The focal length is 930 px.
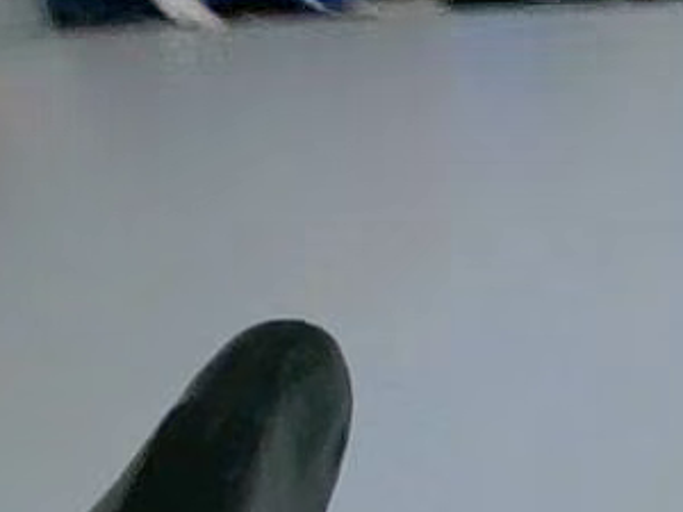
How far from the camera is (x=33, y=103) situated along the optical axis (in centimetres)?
80.6

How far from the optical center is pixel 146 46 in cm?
89.9

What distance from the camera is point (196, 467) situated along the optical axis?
2.73 inches

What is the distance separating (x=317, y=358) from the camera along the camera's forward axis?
3.71 inches

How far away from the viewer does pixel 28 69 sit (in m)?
0.874

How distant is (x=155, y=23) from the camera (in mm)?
974

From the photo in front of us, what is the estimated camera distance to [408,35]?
827 mm

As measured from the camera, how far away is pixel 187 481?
6.8cm

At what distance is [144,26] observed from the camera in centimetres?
97.2
